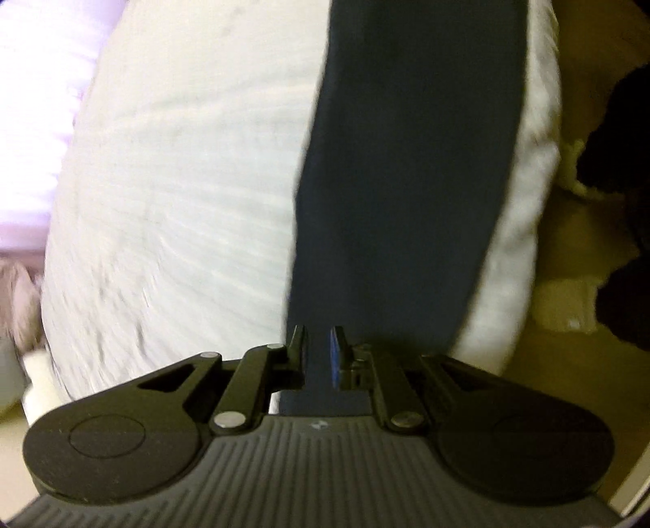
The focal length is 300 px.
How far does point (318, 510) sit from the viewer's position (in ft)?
0.133

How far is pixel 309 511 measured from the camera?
0.133 ft

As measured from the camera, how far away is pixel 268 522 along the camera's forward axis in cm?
3.7

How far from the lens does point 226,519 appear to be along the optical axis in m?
0.037

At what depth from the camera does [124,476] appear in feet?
0.126

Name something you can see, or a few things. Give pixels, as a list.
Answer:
- long dark navy garment [406, 183]
- white bed [183, 183]

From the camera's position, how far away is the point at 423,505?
4.0 centimetres

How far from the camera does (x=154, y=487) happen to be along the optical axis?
1.51 inches

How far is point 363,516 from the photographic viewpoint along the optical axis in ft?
0.128
